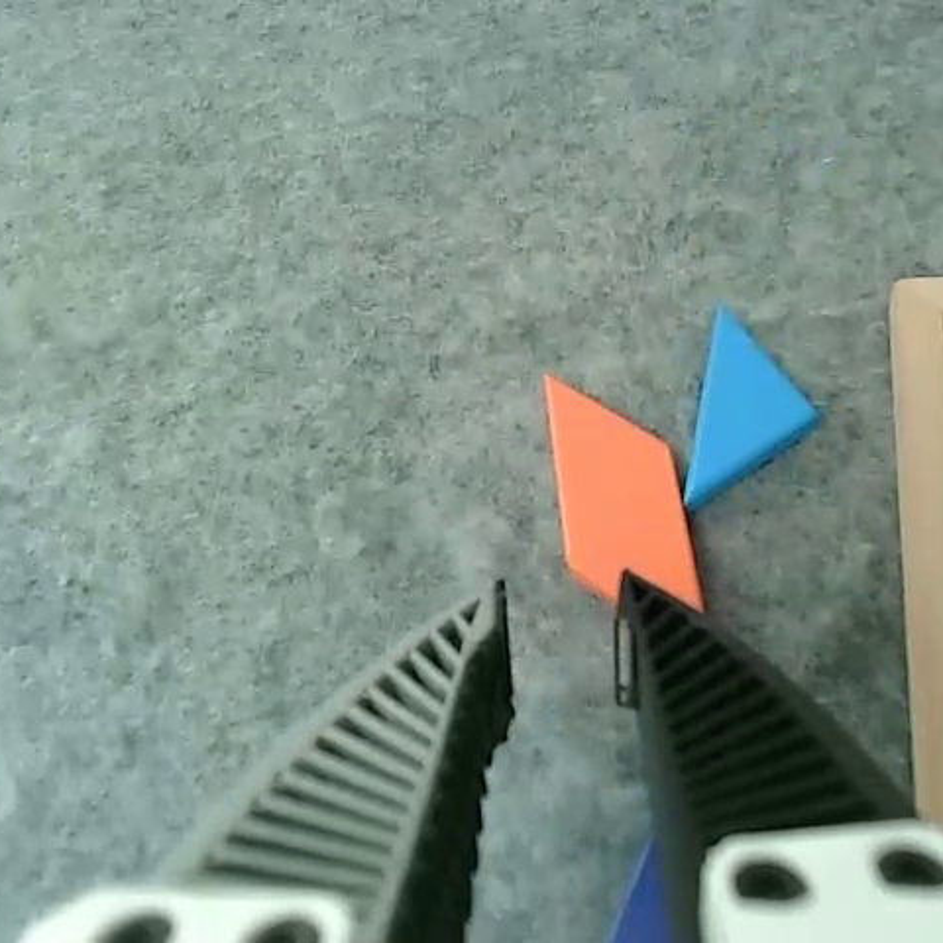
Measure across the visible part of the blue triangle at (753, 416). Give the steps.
Actual size: about 2.4 cm
Opposite edges: (700, 407), (812, 426)
Apparent size = sqrt((812 - 700)^2 + (426 - 407)^2) = 114 px
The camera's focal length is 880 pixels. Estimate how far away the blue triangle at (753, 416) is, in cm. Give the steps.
Distance from the camera = focal length * actual size / apparent size = 880 * 2.4 / 114 = 18.5 cm
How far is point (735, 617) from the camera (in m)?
0.176
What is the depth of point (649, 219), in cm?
22.4
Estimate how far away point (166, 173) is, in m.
0.255
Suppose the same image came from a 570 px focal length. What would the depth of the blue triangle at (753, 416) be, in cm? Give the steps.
Distance from the camera = focal length * actual size / apparent size = 570 * 2.4 / 114 = 12.0 cm
